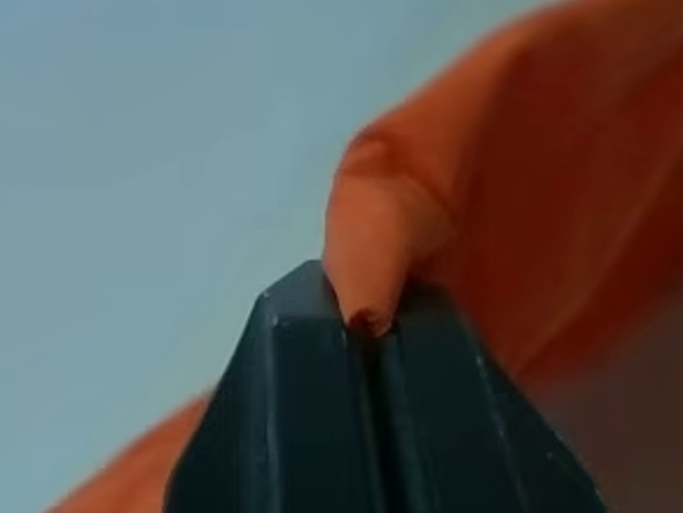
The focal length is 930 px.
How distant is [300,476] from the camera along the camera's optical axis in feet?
0.210

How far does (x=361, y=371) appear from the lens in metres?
0.074

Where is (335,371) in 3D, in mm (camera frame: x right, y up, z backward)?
(-1, -9, -71)

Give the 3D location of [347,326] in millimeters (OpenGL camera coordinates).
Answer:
(0, -6, -77)

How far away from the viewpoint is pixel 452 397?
2.78 inches

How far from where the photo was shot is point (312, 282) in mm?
83

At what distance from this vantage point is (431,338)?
2.99 inches

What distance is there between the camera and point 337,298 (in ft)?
0.263

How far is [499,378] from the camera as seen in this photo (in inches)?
2.88

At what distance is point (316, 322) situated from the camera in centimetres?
7.6

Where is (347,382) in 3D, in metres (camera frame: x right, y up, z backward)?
(0.000, -0.010, -0.071)

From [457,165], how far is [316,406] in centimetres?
3.8

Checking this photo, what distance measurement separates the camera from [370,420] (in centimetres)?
7.0
